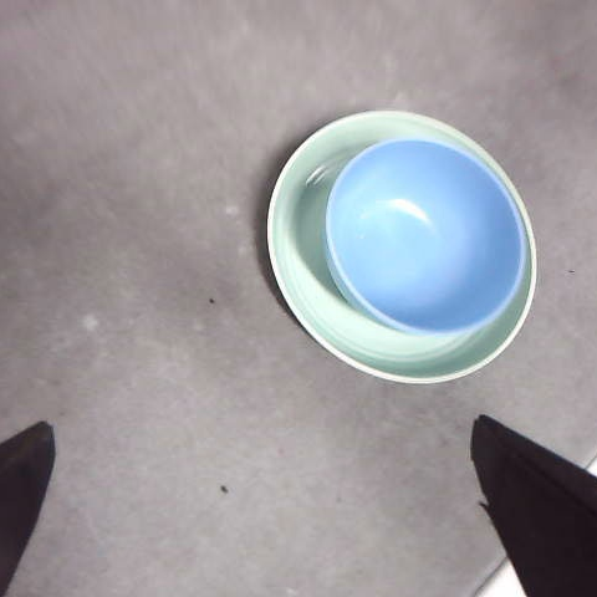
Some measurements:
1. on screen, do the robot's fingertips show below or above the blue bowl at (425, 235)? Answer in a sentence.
In the picture, the robot's fingertips are below the blue bowl at (425, 235).
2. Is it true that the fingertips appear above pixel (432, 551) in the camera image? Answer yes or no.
Yes.
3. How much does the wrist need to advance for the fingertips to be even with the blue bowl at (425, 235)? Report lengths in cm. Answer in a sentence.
Looking down the gripper's axis, the fingertips are behind the blue bowl at (425, 235) by 31 centimetres.
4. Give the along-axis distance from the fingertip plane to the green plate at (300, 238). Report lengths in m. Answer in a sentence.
In the pointing direction, the distance still to close between the jaws and the green plate at (300, 238) is 0.29 metres.
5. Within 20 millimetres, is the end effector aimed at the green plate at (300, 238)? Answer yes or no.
no
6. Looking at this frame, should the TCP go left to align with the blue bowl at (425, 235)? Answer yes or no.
no
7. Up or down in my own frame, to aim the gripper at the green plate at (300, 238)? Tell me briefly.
It's down in the gripper's frame.
